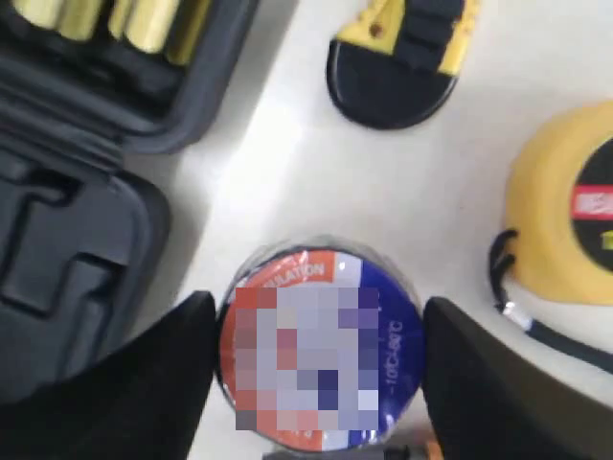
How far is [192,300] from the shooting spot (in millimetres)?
110

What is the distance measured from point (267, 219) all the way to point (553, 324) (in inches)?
3.86

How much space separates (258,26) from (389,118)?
0.157ft

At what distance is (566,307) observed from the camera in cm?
15.3

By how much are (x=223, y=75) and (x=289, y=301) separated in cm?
6.0

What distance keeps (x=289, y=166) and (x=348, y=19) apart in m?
0.047

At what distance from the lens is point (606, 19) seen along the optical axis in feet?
0.457

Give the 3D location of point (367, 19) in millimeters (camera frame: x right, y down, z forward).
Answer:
(17, -53, 132)

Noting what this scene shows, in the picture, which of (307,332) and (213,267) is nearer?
(307,332)

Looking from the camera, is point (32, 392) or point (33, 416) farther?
point (32, 392)

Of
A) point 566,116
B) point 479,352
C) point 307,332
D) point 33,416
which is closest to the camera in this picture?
point 33,416

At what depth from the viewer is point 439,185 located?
5.82 inches

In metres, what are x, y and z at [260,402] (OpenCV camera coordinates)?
(-0.011, 0.047, 0.116)

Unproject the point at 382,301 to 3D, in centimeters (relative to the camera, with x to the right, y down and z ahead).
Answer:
(1.8, 2.2, 11.3)

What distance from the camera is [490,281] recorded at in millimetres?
147

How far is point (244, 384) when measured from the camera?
0.115 metres

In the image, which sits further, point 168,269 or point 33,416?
point 168,269

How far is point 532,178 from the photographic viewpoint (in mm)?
132

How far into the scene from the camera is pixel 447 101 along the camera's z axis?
0.471 ft

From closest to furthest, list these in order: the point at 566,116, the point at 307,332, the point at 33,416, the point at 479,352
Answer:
the point at 33,416 → the point at 479,352 → the point at 307,332 → the point at 566,116

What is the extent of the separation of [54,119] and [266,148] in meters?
0.058

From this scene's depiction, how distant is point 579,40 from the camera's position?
14.0 centimetres

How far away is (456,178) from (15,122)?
0.409 ft
